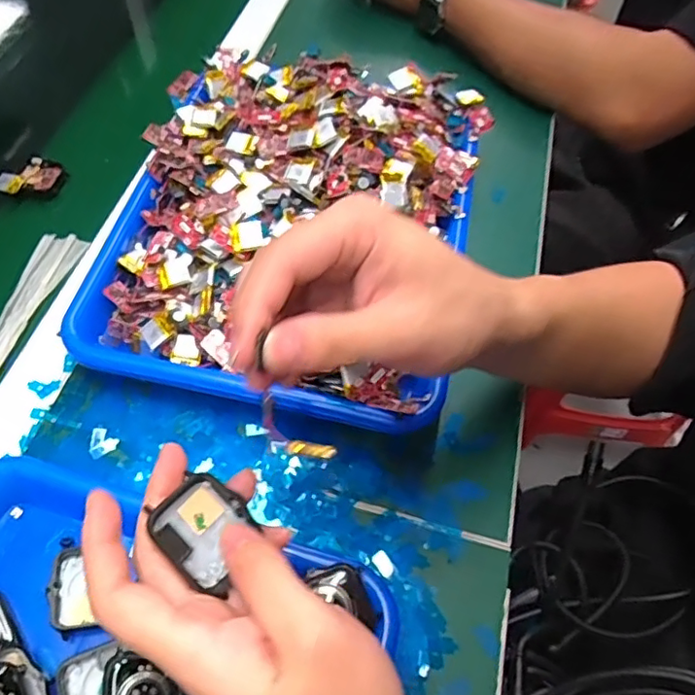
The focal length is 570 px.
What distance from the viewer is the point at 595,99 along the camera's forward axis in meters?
0.526

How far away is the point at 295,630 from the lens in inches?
7.48

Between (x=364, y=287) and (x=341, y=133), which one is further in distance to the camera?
(x=341, y=133)

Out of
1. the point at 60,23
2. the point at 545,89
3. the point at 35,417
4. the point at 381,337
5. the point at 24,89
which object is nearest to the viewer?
the point at 381,337

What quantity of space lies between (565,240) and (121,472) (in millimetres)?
625

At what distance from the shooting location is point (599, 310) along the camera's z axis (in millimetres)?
321

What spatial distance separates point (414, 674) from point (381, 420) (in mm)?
137

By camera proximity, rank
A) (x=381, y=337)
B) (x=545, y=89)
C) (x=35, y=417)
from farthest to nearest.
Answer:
(x=545, y=89) → (x=35, y=417) → (x=381, y=337)

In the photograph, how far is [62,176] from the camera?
471 millimetres

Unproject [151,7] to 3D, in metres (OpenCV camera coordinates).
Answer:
(-0.406, -0.689, 1.175)

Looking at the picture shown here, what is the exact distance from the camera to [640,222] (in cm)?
73.9

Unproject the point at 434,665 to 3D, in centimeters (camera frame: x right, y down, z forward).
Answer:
(4.4, 16.7, 29.6)

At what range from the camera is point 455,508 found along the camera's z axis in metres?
0.346

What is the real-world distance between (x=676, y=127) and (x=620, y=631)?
1.338 feet

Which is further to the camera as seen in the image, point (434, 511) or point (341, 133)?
point (341, 133)

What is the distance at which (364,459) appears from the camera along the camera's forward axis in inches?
13.98

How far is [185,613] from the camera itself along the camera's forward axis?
0.195 meters

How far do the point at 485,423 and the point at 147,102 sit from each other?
1130 millimetres

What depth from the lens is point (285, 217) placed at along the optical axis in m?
0.393

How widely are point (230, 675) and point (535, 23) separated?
0.571 m

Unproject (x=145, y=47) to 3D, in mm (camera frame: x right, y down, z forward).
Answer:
(-430, -626, 1203)

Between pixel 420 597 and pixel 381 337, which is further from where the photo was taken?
pixel 420 597

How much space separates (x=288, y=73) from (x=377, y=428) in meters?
0.343
